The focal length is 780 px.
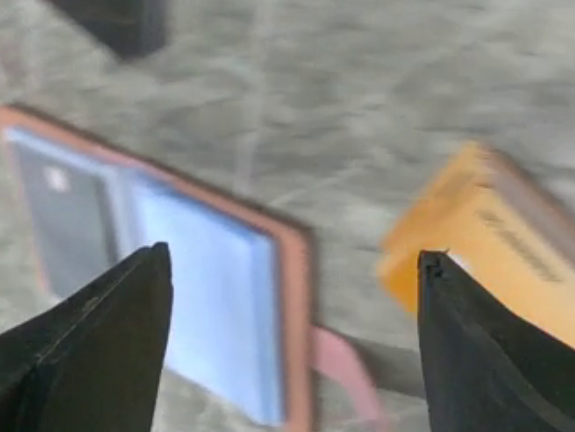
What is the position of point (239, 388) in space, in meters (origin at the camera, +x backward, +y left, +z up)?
(-0.314, 0.019, -0.067)

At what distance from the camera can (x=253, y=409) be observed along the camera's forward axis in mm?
315

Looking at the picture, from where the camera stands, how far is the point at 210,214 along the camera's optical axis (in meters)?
0.273

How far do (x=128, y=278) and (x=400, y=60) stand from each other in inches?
4.00

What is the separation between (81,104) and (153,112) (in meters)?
0.041

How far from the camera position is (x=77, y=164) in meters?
0.315

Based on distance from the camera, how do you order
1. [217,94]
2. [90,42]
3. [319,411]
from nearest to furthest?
1. [217,94]
2. [90,42]
3. [319,411]

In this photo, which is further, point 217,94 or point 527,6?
point 217,94

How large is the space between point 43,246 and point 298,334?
0.149 meters

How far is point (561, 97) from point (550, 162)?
1.8 cm

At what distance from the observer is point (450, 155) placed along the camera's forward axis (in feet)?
0.660

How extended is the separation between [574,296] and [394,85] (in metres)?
0.070

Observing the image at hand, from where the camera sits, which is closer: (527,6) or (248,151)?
(527,6)

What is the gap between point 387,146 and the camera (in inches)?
8.41

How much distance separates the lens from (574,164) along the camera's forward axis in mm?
181

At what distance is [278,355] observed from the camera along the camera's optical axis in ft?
0.949

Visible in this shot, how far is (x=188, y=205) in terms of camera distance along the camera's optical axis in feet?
0.913

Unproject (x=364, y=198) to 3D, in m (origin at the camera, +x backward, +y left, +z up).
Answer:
(-0.229, -0.023, 0.006)

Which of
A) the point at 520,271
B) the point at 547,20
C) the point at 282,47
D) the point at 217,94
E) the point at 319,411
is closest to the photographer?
the point at 547,20

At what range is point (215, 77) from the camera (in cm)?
24.1

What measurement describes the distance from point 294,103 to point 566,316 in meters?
0.095

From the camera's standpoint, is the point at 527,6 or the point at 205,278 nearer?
the point at 527,6

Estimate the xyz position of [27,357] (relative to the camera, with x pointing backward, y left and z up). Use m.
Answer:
(-0.093, 0.030, -0.016)
